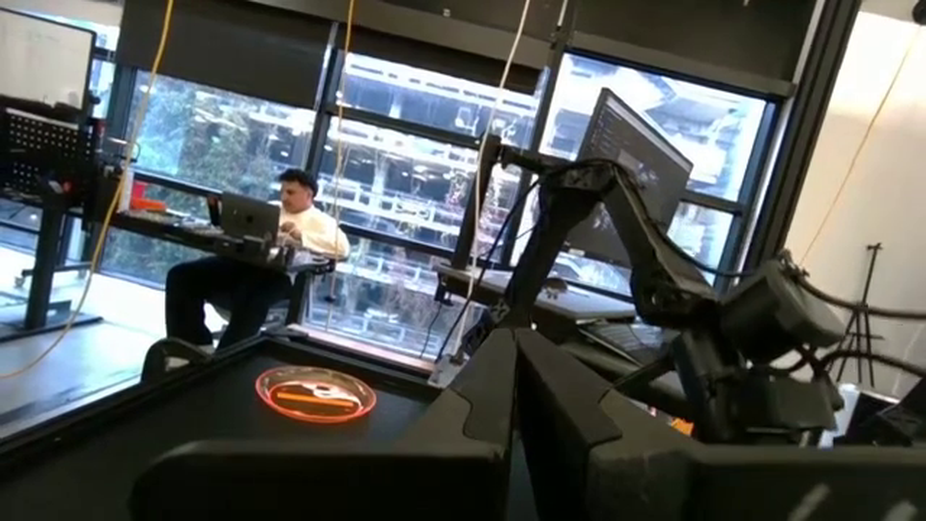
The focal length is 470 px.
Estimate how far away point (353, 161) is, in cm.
303.2
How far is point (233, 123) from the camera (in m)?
2.964
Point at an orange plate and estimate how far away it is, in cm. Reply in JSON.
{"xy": [316, 395], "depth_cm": 63.6}
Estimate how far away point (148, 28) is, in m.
2.829
